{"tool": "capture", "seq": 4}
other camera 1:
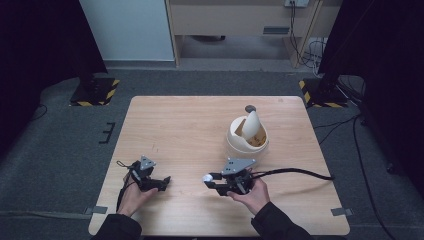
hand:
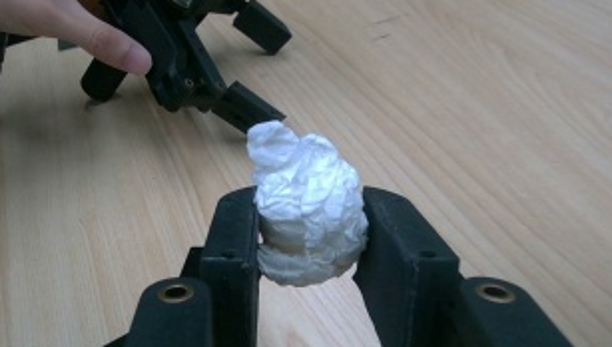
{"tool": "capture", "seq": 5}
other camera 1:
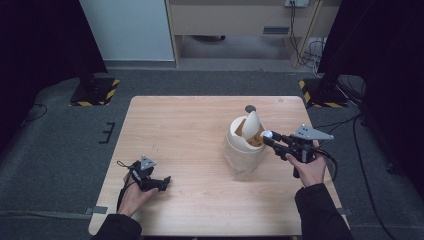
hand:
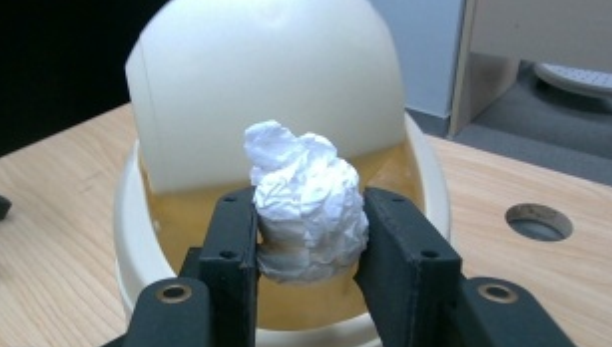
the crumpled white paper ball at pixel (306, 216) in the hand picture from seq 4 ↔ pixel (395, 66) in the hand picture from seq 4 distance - 25.7 cm
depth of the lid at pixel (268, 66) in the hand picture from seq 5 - 13.0 cm
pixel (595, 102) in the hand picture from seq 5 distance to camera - 176.4 cm
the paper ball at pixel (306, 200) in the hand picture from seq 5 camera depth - 8.5 cm
